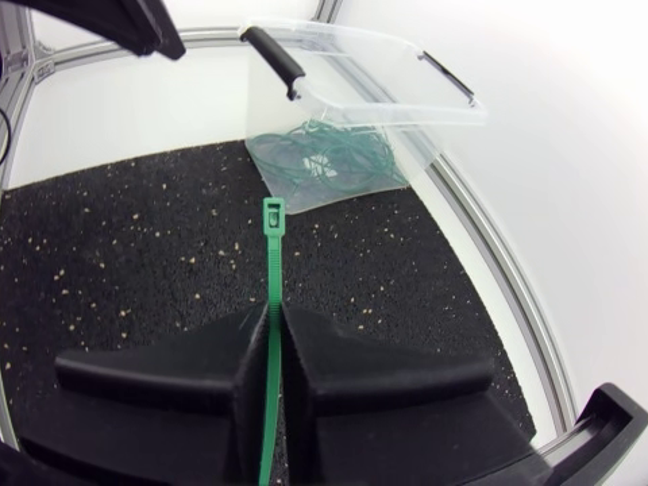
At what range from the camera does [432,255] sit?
0.416 metres

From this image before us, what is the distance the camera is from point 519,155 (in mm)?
419

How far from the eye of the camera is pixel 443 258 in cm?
42.1

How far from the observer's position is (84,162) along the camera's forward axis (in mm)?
305

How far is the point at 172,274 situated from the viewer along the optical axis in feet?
0.909

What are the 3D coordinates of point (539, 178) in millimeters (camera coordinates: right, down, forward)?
(353, -95, 399)

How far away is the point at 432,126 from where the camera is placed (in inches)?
12.71

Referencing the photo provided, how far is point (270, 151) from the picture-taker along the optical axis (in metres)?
0.376

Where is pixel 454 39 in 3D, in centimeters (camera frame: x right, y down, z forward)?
(25.3, -35.7, 43.1)

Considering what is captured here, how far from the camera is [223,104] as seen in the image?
1.483 feet

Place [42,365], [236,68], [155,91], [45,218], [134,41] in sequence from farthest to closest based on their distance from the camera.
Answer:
[236,68], [155,91], [45,218], [42,365], [134,41]

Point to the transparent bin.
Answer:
(365, 61)

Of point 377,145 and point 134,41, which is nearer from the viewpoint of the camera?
point 134,41

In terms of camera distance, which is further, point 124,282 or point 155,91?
point 155,91

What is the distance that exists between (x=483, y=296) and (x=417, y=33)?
49.8 cm

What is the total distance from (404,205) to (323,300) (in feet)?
0.680

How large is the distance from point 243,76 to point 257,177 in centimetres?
28.9

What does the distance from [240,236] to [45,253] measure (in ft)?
0.746
